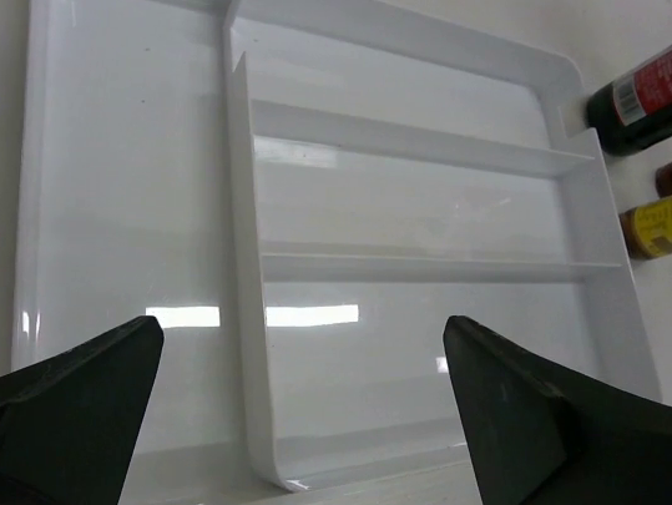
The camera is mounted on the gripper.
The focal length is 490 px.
the white tiered plastic tray at x=425, y=205 compared to the point at x=91, y=375, nearer:
the point at x=91, y=375
the point at x=308, y=114 vs the point at x=589, y=316 nearer camera:
the point at x=308, y=114
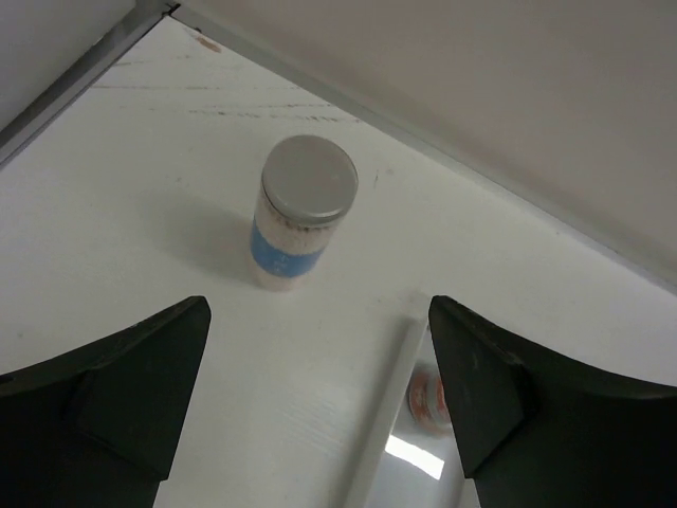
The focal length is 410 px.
the silver-lidded blue-labelled jar at x=302, y=212 compared to the point at x=162, y=323, nearer:
the point at x=162, y=323
the point at x=637, y=397 vs the point at x=172, y=333 nearer camera:
the point at x=637, y=397
